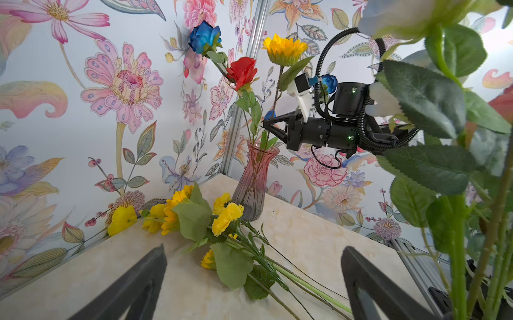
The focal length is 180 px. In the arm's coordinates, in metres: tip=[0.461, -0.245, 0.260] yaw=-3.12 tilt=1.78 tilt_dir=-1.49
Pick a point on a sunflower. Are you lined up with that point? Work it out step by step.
Sunflower: pixel (284, 50)
Where the gripper would land if lowered vertically: below the picture
Offset right in the picture ~ 0.013 m
Offset up in the picture ~ 0.278 m
Picture right, in the arm's axes = (cos(yaw), sin(yaw)) = (cos(-3.12), sin(-3.12)) = (-1.000, -0.022)
Picture up, in the arm's axes = (-sin(yaw), cos(yaw)) = (0.022, -1.000)
Move = offset right * picture right + offset up * picture up = 0.013 * (-1.000, -0.022) + 0.278 * (0.022, -1.000) = (-0.007, -0.278) m
Goal = tip + move = (0.461, -0.245) + (-0.007, -0.278) = (0.454, -0.523) m
Distance to move = sqrt((-0.007)**2 + (-0.278)**2) = 0.278 m
Lined up (within 0.02 m)? 0.278 >= 0.02, so no
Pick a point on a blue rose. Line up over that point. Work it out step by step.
Blue rose: pixel (205, 35)
Where the gripper would land if lowered vertically: below the picture
Offset right in the picture ~ -0.157 m
Offset up in the picture ~ 0.364 m
Picture right, in the arm's axes = (cos(yaw), sin(yaw)) = (cos(-3.12), sin(-3.12)) = (-1.000, -0.022)
Picture up, in the arm's axes = (-sin(yaw), cos(yaw)) = (0.022, -1.000)
Move = offset right * picture right + offset up * picture up = -0.157 * (-1.000, -0.022) + 0.364 * (0.022, -1.000) = (0.165, -0.361) m
Goal = tip + move = (0.461, -0.245) + (0.165, -0.361) = (0.626, -0.606) m
Distance to move = sqrt(0.165**2 + (-0.361)**2) = 0.397 m
Lined up before moving (within 0.02 m)? 0.397 >= 0.02, so no
